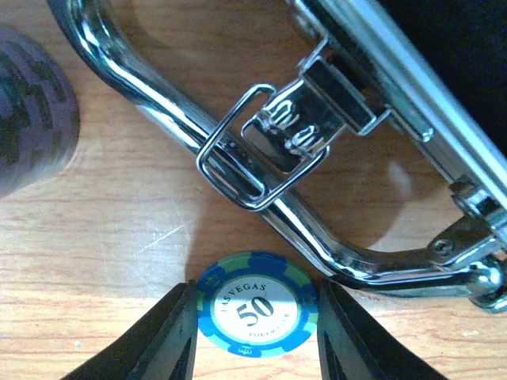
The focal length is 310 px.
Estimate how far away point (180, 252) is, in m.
0.09
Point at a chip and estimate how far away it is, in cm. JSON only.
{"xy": [257, 301], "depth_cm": 9.2}
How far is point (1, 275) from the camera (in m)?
0.10
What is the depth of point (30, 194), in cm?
8.8
